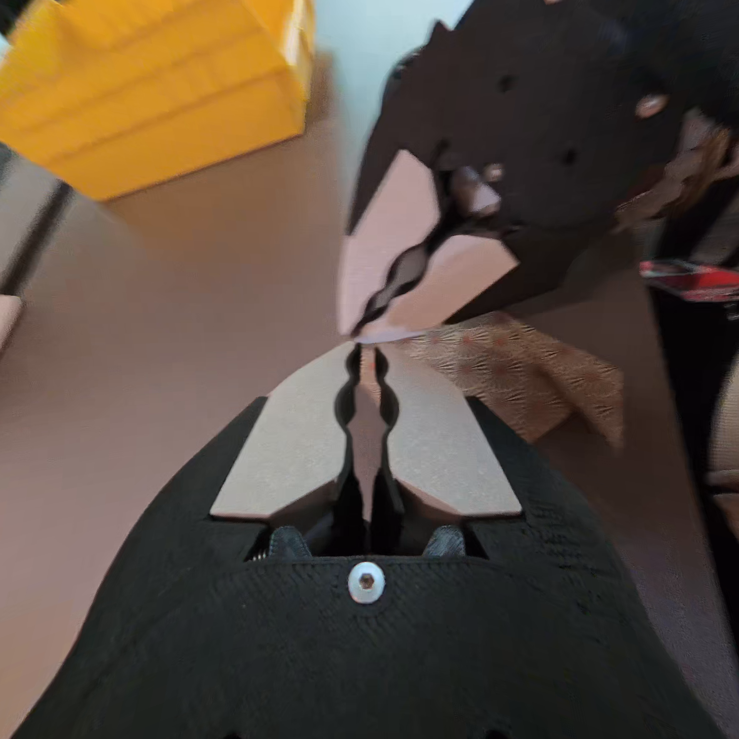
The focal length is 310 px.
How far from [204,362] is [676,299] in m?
0.365

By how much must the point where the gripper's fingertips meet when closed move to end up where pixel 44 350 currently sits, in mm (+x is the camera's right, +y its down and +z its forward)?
(-306, -8, 149)

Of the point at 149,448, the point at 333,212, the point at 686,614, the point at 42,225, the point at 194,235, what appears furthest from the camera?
the point at 42,225

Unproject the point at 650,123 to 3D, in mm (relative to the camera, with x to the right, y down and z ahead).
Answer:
(82, -72, 91)

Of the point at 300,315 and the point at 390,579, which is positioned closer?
the point at 390,579

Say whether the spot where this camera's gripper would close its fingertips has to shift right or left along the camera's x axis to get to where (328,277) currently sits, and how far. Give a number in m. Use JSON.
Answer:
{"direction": "left", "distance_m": 0.030}

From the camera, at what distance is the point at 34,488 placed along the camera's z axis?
23.6 centimetres

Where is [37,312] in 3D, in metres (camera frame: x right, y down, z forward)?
(-0.340, -0.059, 0.318)

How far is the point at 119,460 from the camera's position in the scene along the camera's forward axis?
22.3 centimetres

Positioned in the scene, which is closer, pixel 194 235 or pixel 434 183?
pixel 434 183

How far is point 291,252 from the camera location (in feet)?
0.811

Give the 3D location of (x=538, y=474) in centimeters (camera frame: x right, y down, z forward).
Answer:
(3.9, 2.4, 7.1)

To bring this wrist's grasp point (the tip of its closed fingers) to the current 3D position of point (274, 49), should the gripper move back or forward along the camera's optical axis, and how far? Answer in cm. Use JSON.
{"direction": "forward", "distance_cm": 8.9}

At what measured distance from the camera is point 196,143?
0.980 feet

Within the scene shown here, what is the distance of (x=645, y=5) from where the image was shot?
2.82 inches

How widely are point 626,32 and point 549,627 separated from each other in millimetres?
138

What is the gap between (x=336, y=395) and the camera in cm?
9.5

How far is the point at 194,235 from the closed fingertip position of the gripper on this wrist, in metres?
0.246

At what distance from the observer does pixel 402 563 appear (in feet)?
0.170

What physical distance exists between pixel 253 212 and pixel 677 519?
34.2cm

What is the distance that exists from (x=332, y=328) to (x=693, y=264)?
0.342 meters

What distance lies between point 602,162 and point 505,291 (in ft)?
0.161

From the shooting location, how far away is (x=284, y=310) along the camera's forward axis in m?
0.229

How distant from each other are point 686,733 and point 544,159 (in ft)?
0.435

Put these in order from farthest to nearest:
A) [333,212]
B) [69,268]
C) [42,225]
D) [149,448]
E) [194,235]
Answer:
[42,225] → [69,268] → [194,235] → [333,212] → [149,448]

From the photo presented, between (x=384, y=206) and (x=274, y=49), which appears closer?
(x=384, y=206)

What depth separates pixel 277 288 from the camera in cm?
23.8
